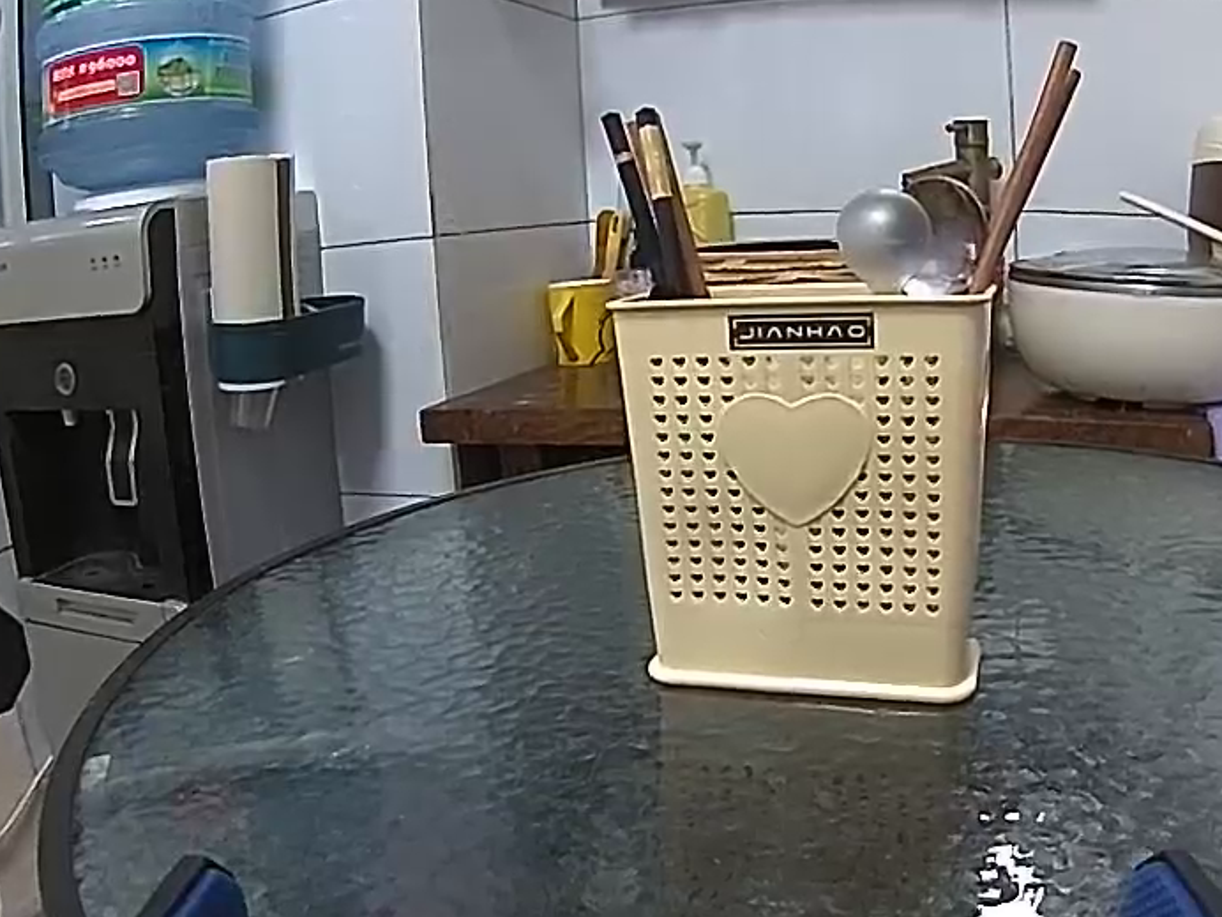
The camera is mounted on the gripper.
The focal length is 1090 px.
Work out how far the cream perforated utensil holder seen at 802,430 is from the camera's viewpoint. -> 400 mm
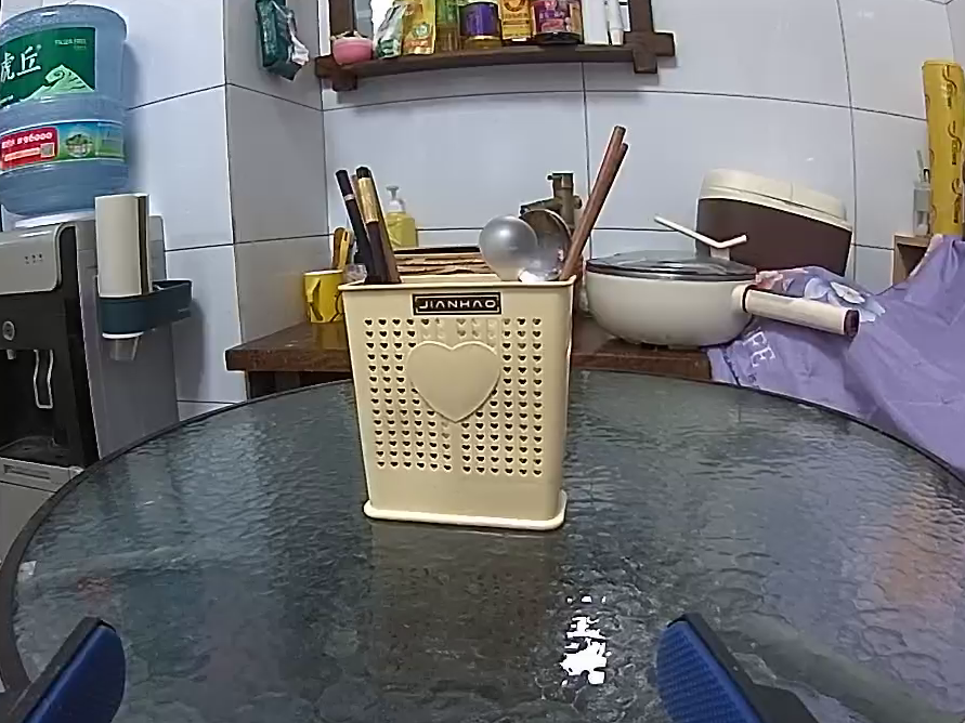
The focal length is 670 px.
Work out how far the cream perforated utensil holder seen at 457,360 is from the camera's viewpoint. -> 402 mm
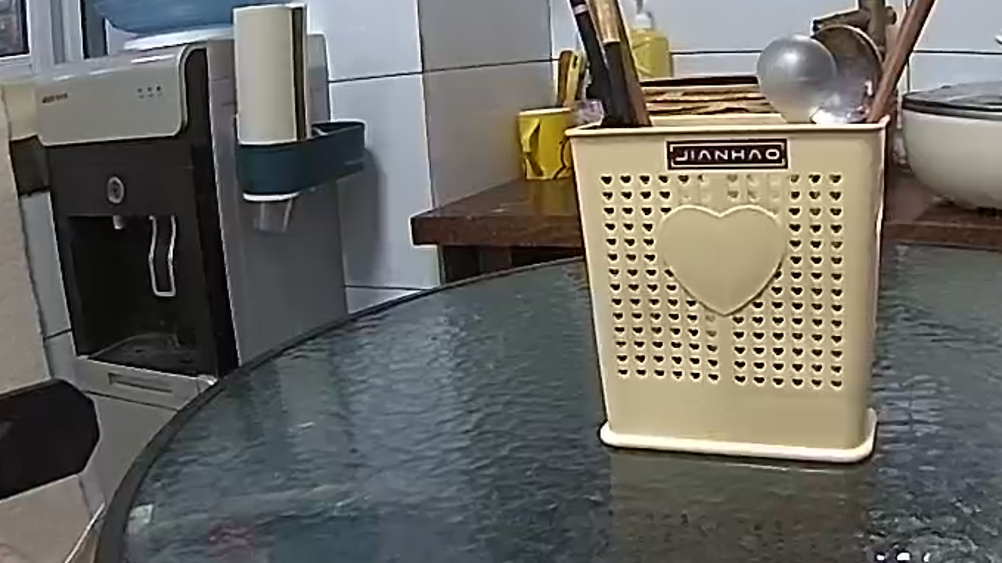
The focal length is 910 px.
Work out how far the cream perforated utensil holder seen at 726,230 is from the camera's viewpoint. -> 402 mm
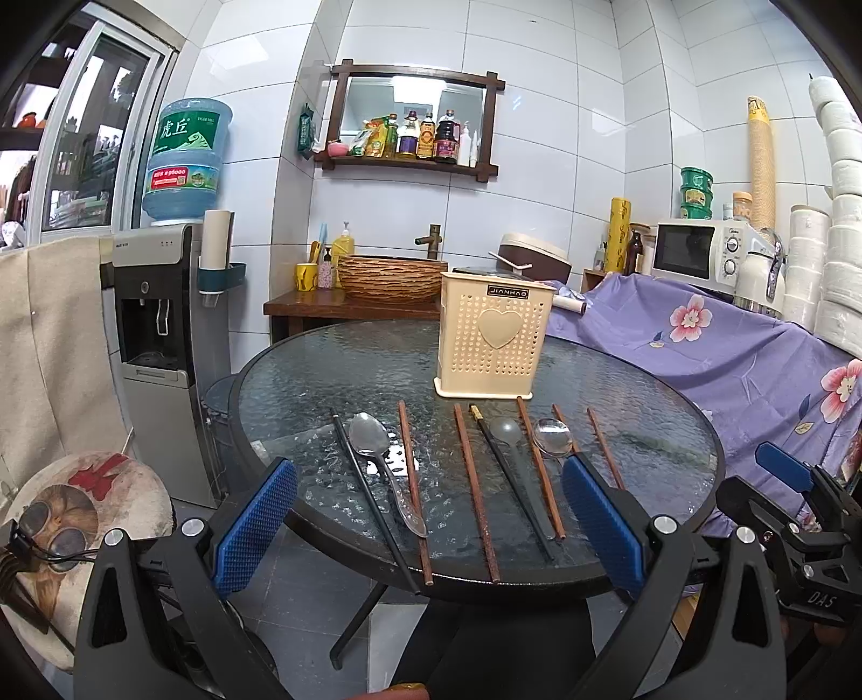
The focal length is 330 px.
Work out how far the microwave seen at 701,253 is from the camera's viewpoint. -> 790 mm
